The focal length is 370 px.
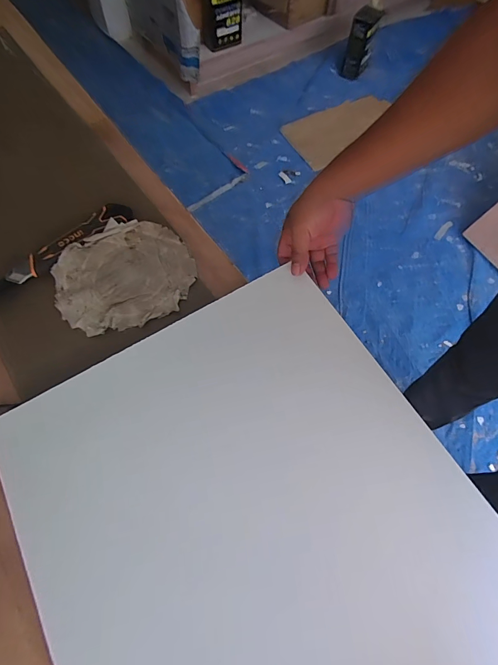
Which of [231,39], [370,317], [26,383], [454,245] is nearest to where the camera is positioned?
[26,383]

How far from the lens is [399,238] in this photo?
1357 millimetres

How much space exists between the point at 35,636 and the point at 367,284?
119.9cm

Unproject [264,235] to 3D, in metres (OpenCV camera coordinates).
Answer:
(0.059, -0.360, 1.355)

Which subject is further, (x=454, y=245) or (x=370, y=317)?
(x=454, y=245)

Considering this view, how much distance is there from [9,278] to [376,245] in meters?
1.174

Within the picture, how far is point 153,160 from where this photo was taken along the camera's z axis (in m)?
1.512

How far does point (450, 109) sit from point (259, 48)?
181.1 cm

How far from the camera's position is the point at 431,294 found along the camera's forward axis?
1267 mm

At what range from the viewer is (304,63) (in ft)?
5.873

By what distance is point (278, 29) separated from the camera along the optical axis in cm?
174.5

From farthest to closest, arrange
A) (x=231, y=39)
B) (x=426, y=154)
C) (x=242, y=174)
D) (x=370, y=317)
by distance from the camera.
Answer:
1. (x=231, y=39)
2. (x=242, y=174)
3. (x=370, y=317)
4. (x=426, y=154)

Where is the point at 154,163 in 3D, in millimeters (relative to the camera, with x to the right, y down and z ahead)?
(-392, -696, 1511)

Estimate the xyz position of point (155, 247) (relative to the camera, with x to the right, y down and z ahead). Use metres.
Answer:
(-0.137, -0.124, 0.536)

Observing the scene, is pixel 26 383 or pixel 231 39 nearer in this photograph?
pixel 26 383

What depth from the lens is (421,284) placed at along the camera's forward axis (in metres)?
1.283

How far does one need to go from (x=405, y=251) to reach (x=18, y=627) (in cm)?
139.8

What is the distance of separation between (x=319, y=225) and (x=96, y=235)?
0.314 meters

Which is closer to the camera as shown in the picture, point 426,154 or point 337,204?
point 426,154

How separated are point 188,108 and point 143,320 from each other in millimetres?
1547

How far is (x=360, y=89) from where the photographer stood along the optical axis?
176.4 centimetres

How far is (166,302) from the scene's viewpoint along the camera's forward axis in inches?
19.73

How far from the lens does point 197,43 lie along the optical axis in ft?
5.040
